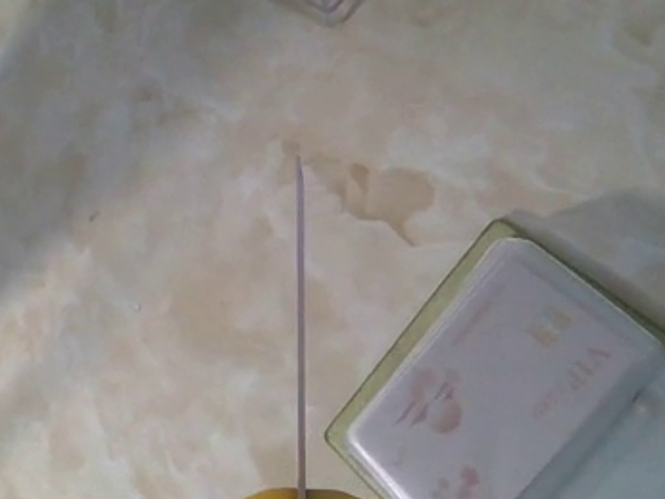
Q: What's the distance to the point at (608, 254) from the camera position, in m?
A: Approximately 0.264 meters
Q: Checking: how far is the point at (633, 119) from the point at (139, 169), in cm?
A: Approximately 22.2 centimeters
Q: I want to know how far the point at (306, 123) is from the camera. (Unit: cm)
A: Approximately 33.1 centimeters
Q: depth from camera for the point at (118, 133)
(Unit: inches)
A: Approximately 14.9 inches
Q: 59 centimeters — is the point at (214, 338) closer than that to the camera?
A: Yep
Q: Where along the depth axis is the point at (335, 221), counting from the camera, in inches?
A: Approximately 12.3 inches
